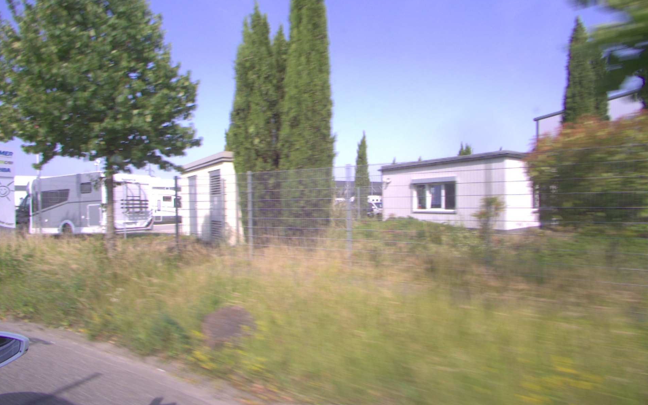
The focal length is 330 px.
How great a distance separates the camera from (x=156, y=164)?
603 cm

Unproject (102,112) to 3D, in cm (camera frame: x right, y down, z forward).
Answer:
(-302, -118, 456)

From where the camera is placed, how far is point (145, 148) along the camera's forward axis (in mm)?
5389

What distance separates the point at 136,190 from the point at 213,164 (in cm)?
625

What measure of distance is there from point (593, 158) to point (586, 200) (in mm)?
654

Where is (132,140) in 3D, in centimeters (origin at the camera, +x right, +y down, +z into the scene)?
(-311, -97, 543)

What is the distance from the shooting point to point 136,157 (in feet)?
17.2

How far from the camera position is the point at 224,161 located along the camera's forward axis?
9738 millimetres

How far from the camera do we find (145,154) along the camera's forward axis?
5.33 meters

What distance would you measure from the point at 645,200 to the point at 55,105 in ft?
26.1

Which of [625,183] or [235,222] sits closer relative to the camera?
[625,183]

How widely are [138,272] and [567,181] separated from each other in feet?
23.2

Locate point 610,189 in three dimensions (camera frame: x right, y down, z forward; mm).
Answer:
(4017, -177, 4674)

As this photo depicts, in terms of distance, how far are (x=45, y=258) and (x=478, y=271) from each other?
7210 mm

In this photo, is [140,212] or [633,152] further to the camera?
[140,212]

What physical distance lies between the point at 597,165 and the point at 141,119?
267 inches

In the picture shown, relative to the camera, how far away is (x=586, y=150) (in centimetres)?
492

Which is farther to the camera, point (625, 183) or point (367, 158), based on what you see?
point (367, 158)

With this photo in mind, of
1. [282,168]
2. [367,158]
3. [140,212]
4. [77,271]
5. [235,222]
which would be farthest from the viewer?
[367,158]

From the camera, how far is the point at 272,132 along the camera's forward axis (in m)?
8.50

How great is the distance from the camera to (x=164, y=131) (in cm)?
639

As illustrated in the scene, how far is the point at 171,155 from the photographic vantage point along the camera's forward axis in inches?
227

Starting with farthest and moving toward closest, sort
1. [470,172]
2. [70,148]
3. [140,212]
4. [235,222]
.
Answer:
[140,212] > [470,172] > [235,222] > [70,148]
